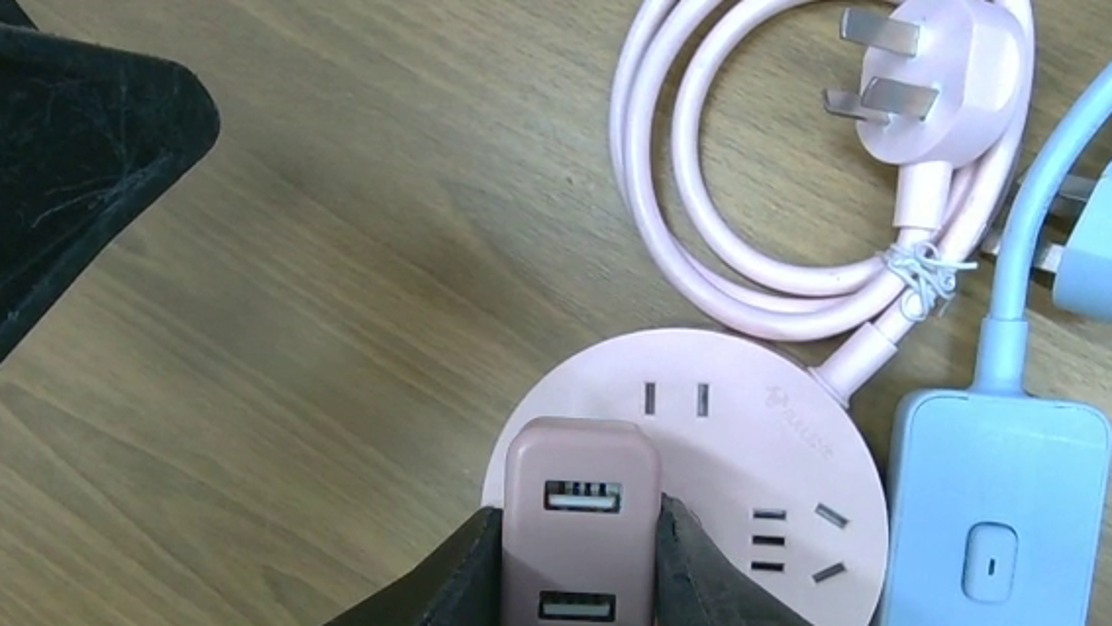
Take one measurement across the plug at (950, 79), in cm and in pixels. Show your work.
True size ~ 3.7 cm
Edges: (861, 73), (1021, 84)
Size in the image = sqrt((1021 - 861)**2 + (84 - 73)**2) = 160 px
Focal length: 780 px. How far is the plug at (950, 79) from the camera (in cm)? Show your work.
Distance from the camera = focal length * true size / size in the image = 780 * 3.7 / 160 = 18.0 cm
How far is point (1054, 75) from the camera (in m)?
0.187
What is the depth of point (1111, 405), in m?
0.192
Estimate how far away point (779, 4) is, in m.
0.192
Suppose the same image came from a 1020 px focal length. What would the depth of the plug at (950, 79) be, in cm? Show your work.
Distance from the camera = focal length * true size / size in the image = 1020 * 3.7 / 160 = 23.6 cm
